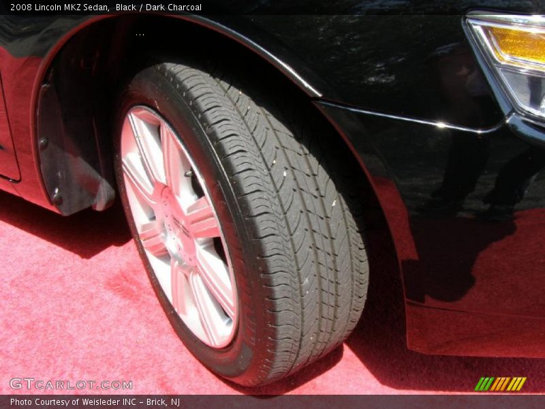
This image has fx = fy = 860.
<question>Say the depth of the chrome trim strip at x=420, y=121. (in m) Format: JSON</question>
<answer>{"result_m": 1.26}</answer>
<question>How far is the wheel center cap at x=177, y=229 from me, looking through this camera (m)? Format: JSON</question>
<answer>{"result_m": 1.64}</answer>
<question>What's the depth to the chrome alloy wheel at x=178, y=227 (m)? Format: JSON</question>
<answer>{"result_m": 1.63}</answer>
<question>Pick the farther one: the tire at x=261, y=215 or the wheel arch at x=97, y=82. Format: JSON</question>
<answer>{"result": "wheel arch"}</answer>
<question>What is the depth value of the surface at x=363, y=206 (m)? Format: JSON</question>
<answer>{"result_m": 1.46}</answer>
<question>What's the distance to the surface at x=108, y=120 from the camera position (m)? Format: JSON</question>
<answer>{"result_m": 1.77}</answer>
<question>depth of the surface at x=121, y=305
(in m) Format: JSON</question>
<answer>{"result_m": 1.85}</answer>
